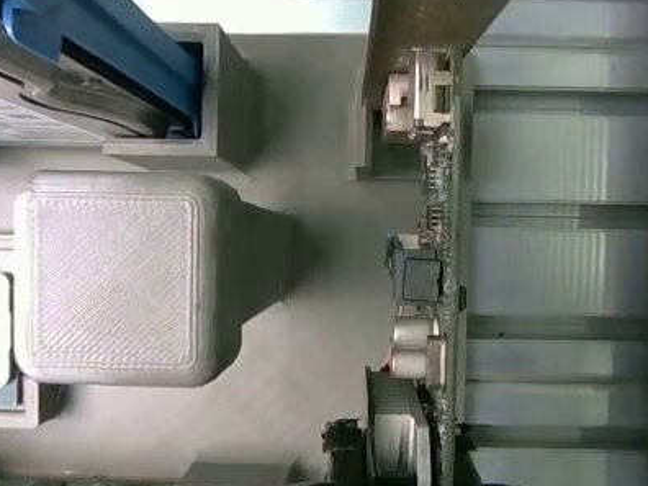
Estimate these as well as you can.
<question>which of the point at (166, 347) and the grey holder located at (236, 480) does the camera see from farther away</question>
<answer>The grey holder located at (236, 480) is further away.</answer>
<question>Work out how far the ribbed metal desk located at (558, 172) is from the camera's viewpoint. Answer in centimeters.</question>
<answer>Looks like 22.2 centimeters.</answer>
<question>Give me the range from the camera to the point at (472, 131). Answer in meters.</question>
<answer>About 0.224 meters.</answer>
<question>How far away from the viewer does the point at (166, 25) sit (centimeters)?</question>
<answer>Somewhere near 18.6 centimeters.</answer>
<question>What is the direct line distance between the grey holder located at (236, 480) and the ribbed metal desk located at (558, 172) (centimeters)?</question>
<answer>They're about 15.2 centimeters apart.</answer>
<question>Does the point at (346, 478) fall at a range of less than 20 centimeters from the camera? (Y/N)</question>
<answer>Y</answer>
